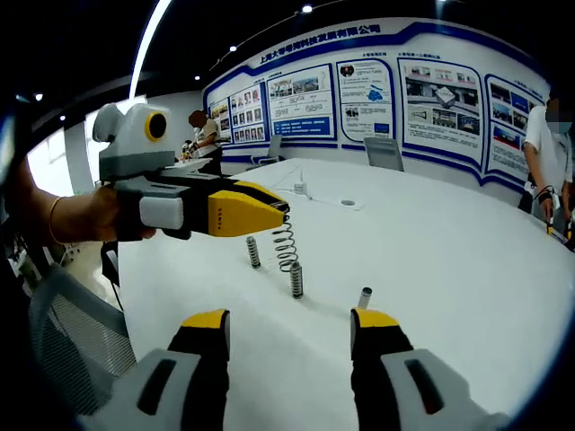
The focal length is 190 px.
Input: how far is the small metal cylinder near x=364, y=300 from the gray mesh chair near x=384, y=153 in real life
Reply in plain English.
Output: The gray mesh chair near x=384, y=153 and the small metal cylinder near x=364, y=300 sit about 1.487 meters from each other.
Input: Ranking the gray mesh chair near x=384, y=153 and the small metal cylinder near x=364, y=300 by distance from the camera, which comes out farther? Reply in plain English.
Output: Of the gray mesh chair near x=384, y=153 and the small metal cylinder near x=364, y=300, the one sitting further away is the gray mesh chair.
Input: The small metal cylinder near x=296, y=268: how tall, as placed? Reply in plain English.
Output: As it sits, the small metal cylinder near x=296, y=268 is 0.056 meters tall.
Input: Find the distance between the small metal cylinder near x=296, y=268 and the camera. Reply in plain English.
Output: Seen from the camera, the small metal cylinder near x=296, y=268 lies at a depth of 0.230 meters.
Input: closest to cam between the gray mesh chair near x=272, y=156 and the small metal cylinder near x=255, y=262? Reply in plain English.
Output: For the gray mesh chair near x=272, y=156 versus the small metal cylinder near x=255, y=262, closer to the camera is the small metal cylinder.
